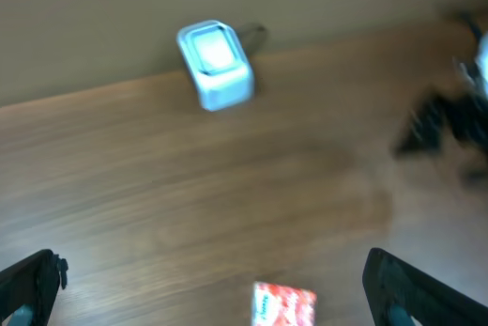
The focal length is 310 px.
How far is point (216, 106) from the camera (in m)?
0.526
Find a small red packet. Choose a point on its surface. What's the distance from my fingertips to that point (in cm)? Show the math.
Where the fingertips would meet: pixel (209, 265), depth ~ 9.5 cm
Small red packet: pixel (283, 303), depth ~ 35.4 cm
Ahead = object depth - fingertip depth = 35.4 - 9.5 = 25.9 cm
Right of the fingertips ~ 8.5 cm
Down from the fingertips ~ 13.7 cm
Total distance = sqrt(ahead**2 + right**2 + down**2) = sqrt(25.9**2 + 8.5**2 + 13.7**2) = 30.5 cm
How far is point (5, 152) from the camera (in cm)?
50.0
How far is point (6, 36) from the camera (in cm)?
45.7
